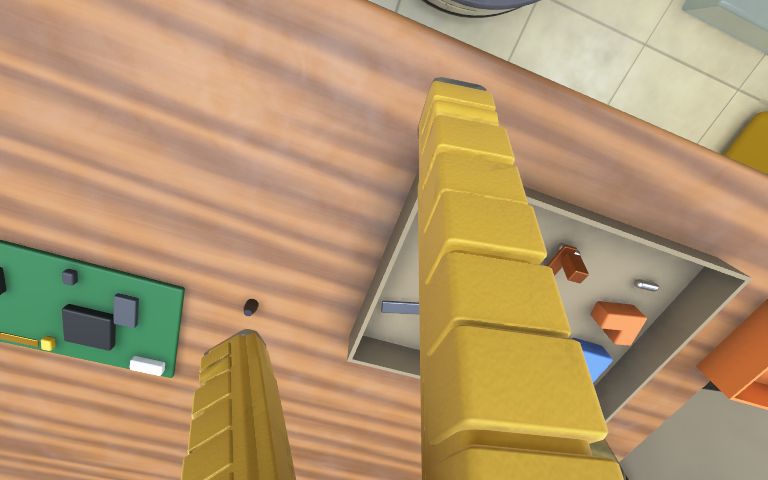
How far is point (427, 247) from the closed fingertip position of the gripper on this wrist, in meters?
0.076

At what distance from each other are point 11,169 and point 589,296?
0.659 metres

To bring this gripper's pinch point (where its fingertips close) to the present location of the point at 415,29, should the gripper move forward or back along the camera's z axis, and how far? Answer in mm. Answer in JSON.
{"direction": "forward", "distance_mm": 167}

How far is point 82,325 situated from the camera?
42.5cm

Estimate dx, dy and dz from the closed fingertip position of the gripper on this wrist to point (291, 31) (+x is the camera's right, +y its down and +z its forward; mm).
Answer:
(-86, -203, 165)

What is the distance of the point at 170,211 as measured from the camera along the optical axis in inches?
14.97

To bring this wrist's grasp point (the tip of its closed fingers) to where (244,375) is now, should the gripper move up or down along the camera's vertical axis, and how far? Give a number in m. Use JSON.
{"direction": "down", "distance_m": 0.024}

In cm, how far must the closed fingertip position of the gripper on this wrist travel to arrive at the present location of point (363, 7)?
27.1

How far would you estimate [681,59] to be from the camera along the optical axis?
1026 millimetres

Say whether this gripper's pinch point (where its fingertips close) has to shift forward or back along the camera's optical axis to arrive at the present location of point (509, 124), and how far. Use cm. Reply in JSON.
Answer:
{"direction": "forward", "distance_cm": 20.5}

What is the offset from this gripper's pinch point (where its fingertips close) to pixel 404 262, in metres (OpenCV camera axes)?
(0.018, 0.005, 0.277)

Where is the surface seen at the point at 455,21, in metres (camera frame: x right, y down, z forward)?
(0.197, -0.603, 0.970)

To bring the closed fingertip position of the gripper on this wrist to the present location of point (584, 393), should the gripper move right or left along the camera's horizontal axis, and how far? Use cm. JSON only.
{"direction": "right", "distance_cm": 1.8}

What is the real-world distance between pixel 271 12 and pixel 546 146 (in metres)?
0.284

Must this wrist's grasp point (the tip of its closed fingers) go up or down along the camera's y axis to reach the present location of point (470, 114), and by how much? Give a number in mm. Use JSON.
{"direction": "up", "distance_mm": 52}

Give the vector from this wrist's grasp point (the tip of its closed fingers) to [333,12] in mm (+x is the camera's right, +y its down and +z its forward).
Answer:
(-49, -215, 159)

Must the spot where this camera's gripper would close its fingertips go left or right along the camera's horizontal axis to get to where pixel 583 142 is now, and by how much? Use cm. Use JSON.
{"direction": "right", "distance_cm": 19.5}

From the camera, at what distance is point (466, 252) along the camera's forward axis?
0.056 m

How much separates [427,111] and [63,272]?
0.483 meters

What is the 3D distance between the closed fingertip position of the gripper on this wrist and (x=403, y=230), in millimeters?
210
